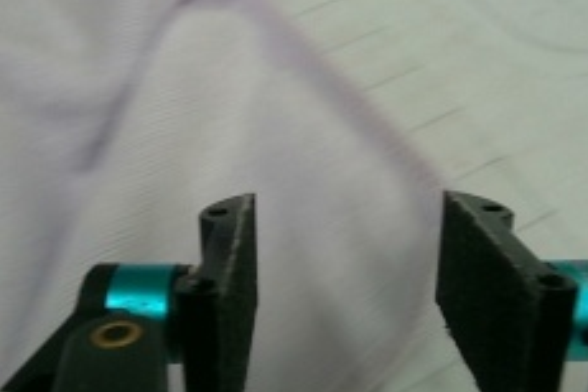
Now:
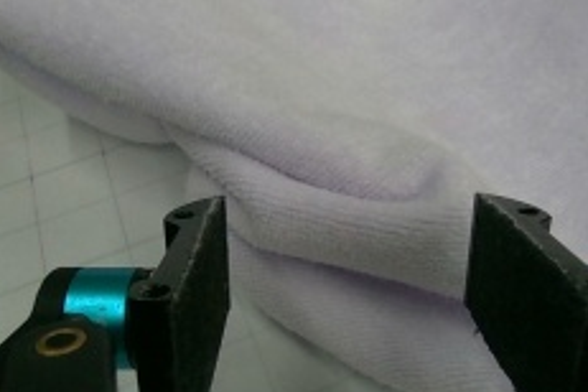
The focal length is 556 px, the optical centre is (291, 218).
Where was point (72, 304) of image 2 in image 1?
on the gripper
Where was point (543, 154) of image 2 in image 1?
hidden
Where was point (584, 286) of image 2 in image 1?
on the gripper
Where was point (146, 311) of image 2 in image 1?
on the gripper
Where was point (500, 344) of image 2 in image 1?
on the gripper
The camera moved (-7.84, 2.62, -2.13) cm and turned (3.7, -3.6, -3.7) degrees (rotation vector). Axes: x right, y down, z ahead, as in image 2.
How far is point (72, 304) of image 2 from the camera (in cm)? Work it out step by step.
Match in image 1: it moves with the camera, so can't triangulate
Estimated depth ≈ 7.6 cm
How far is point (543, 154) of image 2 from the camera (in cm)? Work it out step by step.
Match in image 1: hidden, so can't triangulate
Estimated depth ≈ 16.3 cm
